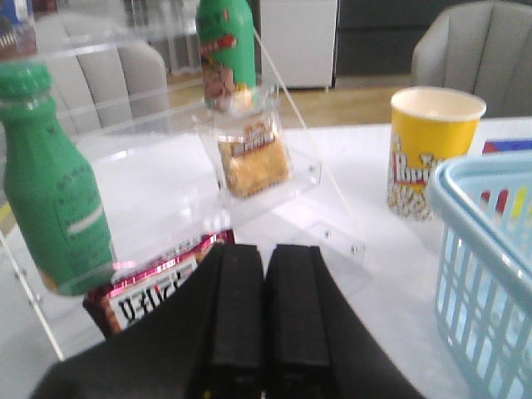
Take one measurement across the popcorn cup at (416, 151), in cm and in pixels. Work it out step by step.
Real size ≈ 19.4 cm
Edges: (391, 210), (445, 88)
Size in pixels = sqrt((445 - 391)^2 + (210 - 88)^2) = 133 px
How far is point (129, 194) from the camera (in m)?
0.703
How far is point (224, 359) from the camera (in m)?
0.072
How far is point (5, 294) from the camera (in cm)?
51.0
